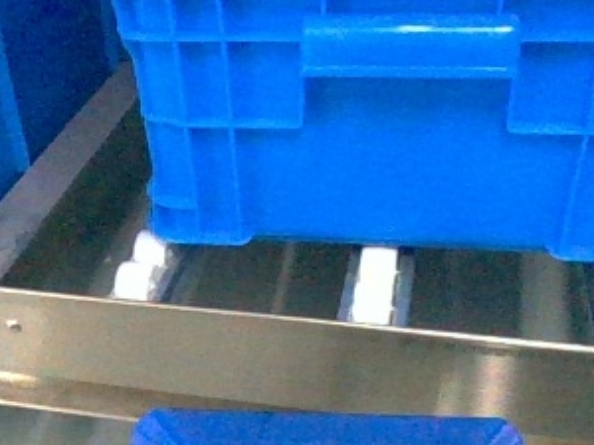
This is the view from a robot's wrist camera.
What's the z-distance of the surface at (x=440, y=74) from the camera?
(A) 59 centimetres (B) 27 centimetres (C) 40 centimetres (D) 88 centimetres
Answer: C
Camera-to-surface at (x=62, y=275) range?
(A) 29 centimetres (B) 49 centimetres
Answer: B
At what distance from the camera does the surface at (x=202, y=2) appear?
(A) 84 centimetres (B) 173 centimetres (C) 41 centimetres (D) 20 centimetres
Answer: C
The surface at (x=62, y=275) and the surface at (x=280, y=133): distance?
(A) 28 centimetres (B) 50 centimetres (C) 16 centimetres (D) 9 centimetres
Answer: C
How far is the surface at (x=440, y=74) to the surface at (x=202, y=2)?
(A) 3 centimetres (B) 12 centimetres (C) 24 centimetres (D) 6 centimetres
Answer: B
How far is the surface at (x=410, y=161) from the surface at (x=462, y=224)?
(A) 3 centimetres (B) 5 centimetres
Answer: B
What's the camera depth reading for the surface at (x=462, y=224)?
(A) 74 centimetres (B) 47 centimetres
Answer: B
